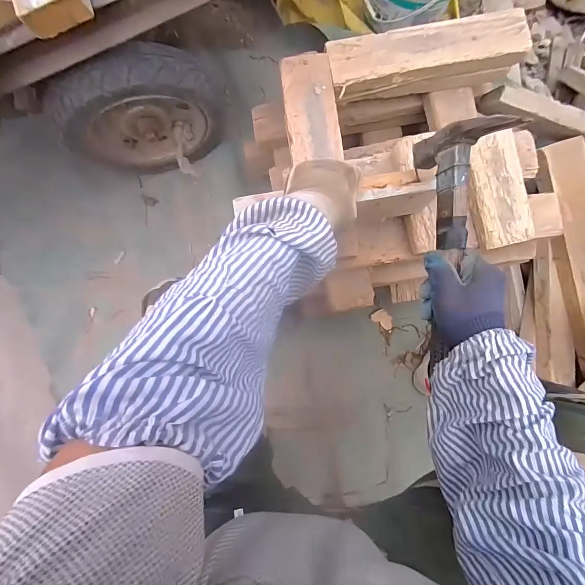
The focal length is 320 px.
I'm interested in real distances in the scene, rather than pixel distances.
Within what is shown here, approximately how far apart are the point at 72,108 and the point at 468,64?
725mm

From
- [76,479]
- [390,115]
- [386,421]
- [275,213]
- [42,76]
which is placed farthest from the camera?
[386,421]

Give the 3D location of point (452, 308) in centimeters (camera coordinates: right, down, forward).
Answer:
(17.4, 1.7, 34.8)

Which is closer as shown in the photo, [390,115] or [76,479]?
[76,479]

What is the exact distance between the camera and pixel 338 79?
1.827 ft

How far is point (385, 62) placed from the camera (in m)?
0.556

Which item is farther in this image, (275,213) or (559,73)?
(559,73)

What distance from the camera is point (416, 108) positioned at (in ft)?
2.165

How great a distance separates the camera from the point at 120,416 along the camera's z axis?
0.192m

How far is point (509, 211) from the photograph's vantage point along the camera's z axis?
21.08 inches

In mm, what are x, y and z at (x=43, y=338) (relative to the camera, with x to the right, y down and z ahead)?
(-795, 146, 1019)

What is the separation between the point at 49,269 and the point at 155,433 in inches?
43.01

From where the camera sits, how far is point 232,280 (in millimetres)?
286

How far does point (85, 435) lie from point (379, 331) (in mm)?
785

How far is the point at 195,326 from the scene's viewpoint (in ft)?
0.808

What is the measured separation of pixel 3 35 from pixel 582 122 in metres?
1.016

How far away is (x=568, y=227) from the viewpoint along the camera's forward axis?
705mm

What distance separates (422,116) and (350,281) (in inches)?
15.67

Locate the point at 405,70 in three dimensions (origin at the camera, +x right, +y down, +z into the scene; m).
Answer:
(0.198, -0.389, 0.561)

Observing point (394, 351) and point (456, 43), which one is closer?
point (456, 43)

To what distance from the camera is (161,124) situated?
0.775 metres

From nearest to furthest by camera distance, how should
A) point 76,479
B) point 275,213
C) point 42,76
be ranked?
point 76,479, point 275,213, point 42,76

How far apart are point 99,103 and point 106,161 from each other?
0.654 ft
